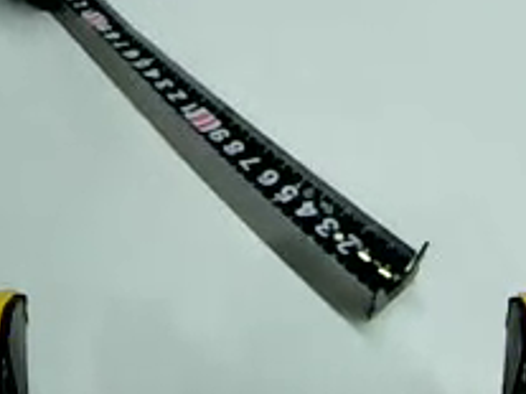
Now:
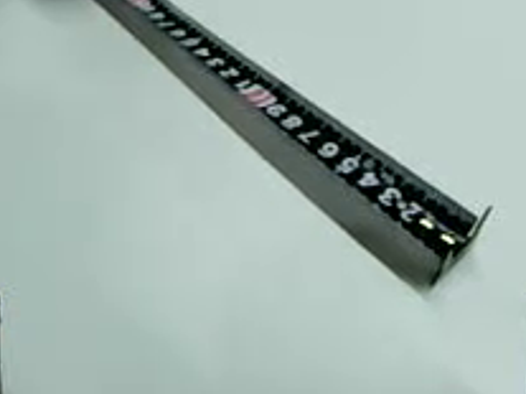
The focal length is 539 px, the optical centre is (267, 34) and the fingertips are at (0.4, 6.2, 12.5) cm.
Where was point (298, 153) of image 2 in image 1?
[237, 181]
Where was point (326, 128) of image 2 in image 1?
[267, 154]
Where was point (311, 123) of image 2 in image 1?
[253, 149]
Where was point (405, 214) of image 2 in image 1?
[341, 246]
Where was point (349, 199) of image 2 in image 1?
[285, 229]
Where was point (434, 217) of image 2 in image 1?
[371, 250]
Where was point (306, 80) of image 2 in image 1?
[254, 103]
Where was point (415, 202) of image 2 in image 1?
[353, 233]
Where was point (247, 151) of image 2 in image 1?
[191, 176]
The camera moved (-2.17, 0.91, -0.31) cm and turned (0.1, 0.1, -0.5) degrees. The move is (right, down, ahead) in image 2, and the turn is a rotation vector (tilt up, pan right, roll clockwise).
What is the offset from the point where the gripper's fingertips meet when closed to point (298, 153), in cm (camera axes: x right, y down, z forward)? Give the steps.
Match in image 1: (237, 181)
Lens distortion: small
Without the rotation = (237, 181) rotated by (-0.1, -0.1, 0.5) degrees = (235, 182)
Shift in x = 235 - 298 = -63 px
Pixels from centre = 235 - 267 = -32 px
Depth = (focal length · move right - pixels from centre · move ahead) / shift = (539 · (-2.17) - (-32) · (-0.31)) / (-63) = (-1169.63 - 9.92) / (-63) = -1179.55 / (-63) = 18.7 cm
Right of the camera = (x - centre x) · depth / focal length = (298 - 267) · 18.7 / 539 = 1.1 cm
Down from the camera = (y - centre y) · depth / focal length = (153 - 34) · 18.7 / 539 = 4.1 cm
From the fingertips = (right, down, depth) - fingertips = (1.1, 4.1, 18.7) - (0.4, 6.2, 12.5) = (0.7, -2.1, 6.2) cm
Would the fingertips close on that exact spot? no
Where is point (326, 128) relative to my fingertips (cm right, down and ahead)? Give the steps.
Match in image 1: (267, 154)
Lens distortion: small
Without the rotation = (267, 154) rotated by (-0.1, -0.1, 0.5) degrees = (265, 155)
Shift in x = 265 - 326 = -61 px
Pixels from centre = 265 - 267 = -2 px
Depth = (focal length · move right - pixels from centre · move ahead) / shift = (539 · (-2.17) - (-2) · (-0.31)) / (-61) = (-1169.63 - 0.62) / (-61) = -1170.25 / (-61) = 19.2 cm
Right of the camera = (x - centre x) · depth / focal length = (326 - 267) · 19.2 / 539 = 2.1 cm
Down from the camera = (y - centre y) · depth / focal length = (128 - 34) · 19.2 / 539 = 3.3 cm
From the fingertips = (right, down, depth) - fingertips = (2.1, 3.3, 19.2) - (0.4, 6.2, 12.5) = (1.7, -2.9, 6.7) cm
Would the fingertips close on that exact spot? no
